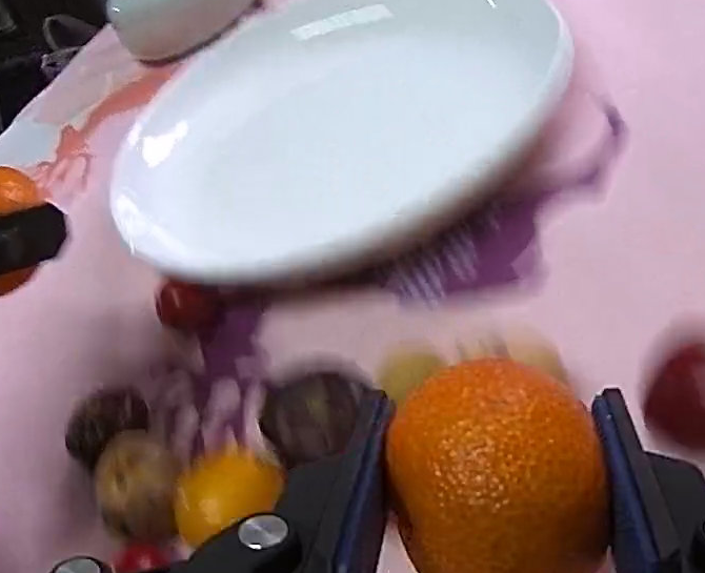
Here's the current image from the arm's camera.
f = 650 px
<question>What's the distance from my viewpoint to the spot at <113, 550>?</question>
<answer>It's 241 millimeters away.</answer>
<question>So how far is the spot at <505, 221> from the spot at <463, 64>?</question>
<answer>Around 121 millimeters, point to point.</answer>
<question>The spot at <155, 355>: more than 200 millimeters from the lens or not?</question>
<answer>yes</answer>
